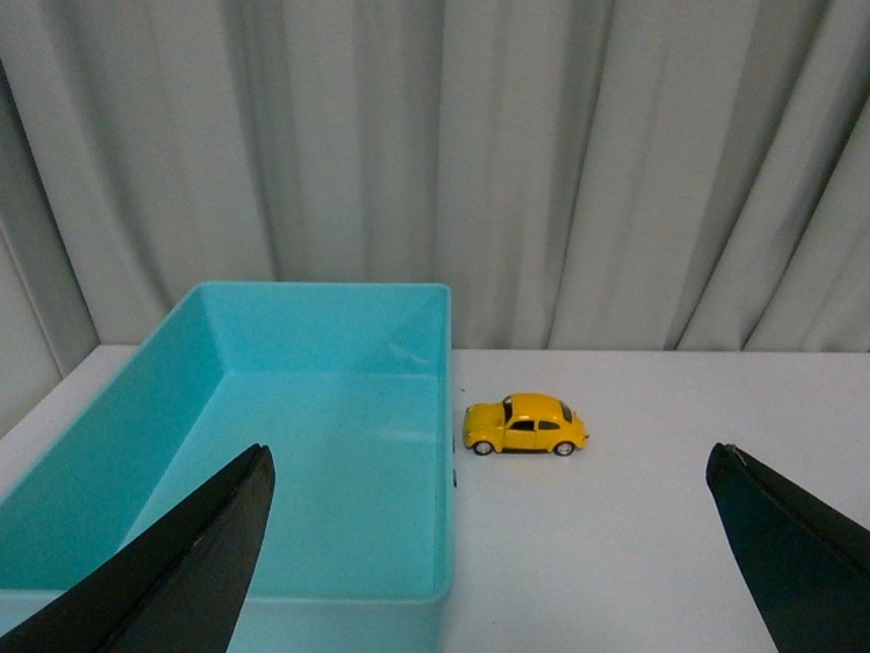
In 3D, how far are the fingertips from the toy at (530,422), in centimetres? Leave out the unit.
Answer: 36.0
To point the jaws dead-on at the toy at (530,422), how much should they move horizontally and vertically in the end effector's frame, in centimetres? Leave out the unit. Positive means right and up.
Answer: 7.2, -22.0
